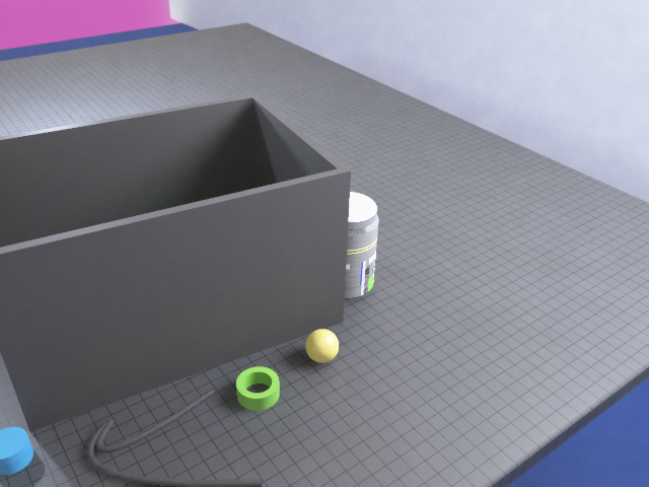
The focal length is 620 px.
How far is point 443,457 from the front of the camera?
0.637m

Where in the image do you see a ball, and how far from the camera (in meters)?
(321, 345), 0.720 meters

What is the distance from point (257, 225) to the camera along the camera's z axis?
0.658 meters

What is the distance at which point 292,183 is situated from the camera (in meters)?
0.657

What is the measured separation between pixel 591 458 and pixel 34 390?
5.099ft

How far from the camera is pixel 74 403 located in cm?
66.0

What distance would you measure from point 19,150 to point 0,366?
257mm

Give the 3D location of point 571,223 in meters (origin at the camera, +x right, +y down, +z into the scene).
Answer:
(0.407, -0.033, 1.022)

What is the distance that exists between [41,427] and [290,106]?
37.27 inches

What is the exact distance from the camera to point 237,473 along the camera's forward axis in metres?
0.615

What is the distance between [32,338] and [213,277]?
0.184 m

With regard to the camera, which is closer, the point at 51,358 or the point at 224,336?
the point at 51,358

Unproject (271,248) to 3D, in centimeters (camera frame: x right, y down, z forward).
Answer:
(-5.9, 0.5, 68.3)

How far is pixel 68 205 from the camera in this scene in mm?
808

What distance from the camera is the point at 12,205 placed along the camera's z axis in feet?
2.536

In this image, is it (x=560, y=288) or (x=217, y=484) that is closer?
(x=217, y=484)

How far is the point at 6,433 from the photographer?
2.030 ft

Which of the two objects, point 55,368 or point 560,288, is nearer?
point 55,368
